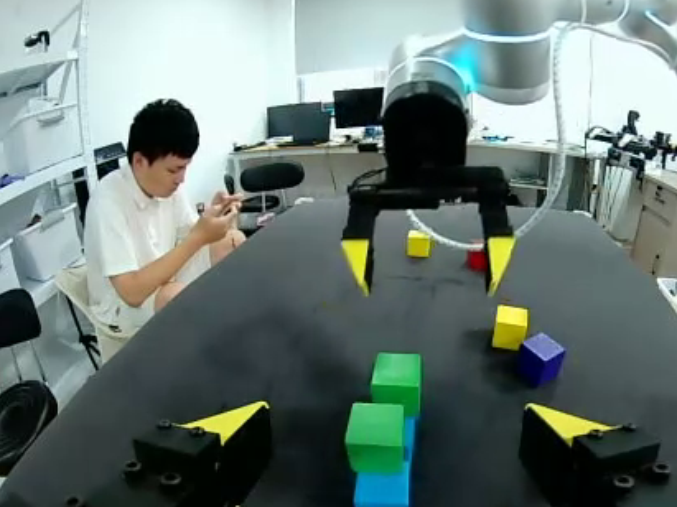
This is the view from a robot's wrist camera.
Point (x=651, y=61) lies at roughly 1.75 m from the camera.
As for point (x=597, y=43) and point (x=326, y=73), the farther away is point (x=326, y=73).
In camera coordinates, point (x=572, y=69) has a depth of 2.16 m.
